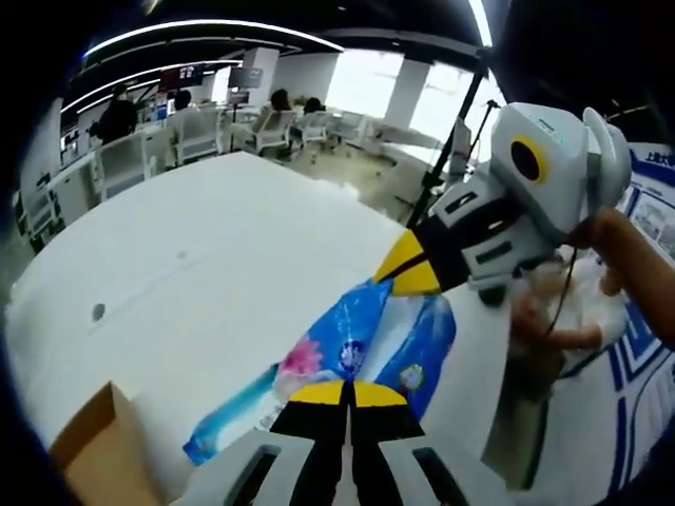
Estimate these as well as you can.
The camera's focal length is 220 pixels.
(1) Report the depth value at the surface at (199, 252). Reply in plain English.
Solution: 0.35m.
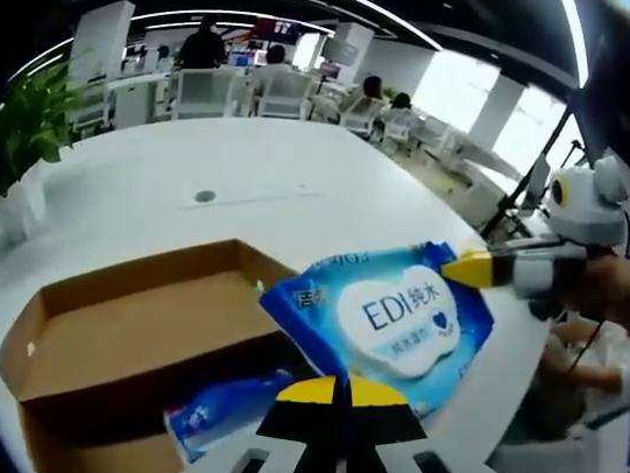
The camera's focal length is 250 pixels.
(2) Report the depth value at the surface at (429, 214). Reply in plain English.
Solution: 0.62m.
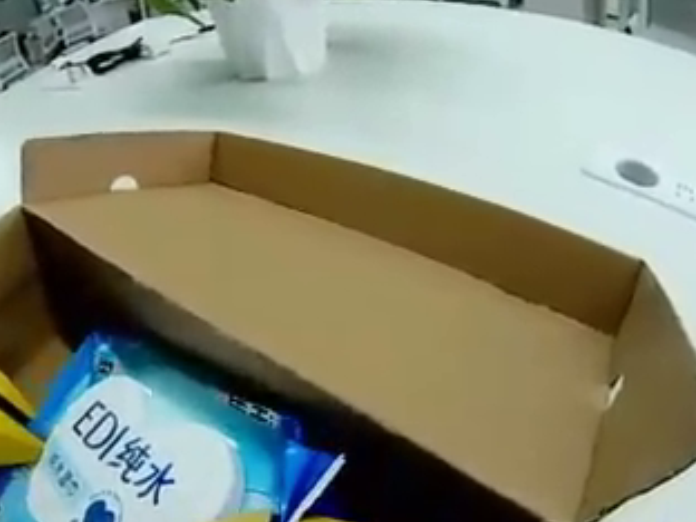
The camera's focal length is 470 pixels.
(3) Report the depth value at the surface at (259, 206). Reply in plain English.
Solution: 0.30m.
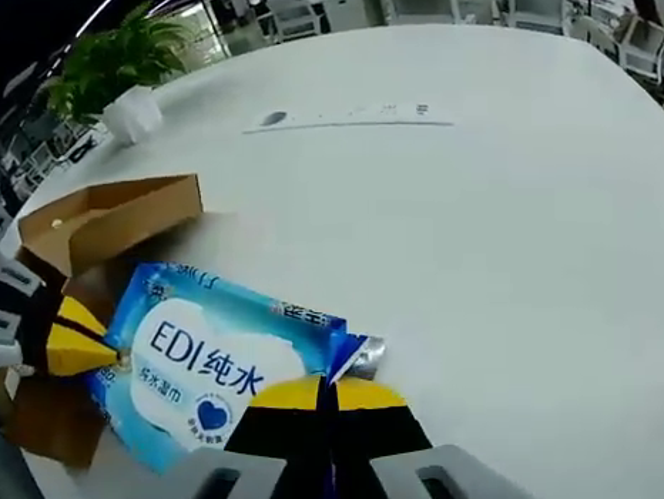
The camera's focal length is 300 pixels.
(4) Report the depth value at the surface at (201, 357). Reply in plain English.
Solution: 0.14m.
